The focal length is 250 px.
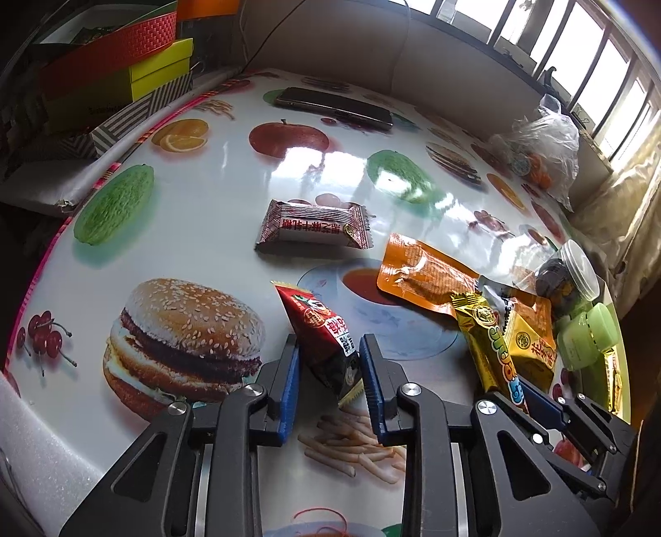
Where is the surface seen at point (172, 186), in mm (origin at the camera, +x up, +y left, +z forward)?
(71, 123, 164)

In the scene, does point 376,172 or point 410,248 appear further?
point 376,172

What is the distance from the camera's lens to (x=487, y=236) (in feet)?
0.729

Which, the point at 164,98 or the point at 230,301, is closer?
the point at 230,301

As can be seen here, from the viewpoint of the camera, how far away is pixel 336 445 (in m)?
0.107

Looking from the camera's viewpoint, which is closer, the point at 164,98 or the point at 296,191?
the point at 296,191

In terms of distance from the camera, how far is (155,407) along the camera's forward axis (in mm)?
94

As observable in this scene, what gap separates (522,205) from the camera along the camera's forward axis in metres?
0.304

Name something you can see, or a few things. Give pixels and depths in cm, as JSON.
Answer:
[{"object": "desk", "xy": [207, 198], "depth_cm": 16.5}]

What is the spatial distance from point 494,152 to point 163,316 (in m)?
0.571

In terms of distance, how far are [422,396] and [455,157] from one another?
13.98 inches

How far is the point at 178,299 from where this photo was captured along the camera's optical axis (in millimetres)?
125

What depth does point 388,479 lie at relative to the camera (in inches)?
3.94

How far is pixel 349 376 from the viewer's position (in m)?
0.103

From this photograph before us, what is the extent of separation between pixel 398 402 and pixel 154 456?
0.259 ft

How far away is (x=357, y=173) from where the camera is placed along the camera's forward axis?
219 millimetres

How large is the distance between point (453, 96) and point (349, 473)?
2.081ft

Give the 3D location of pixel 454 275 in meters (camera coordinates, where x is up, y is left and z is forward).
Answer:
(0.001, -0.092, 0.171)
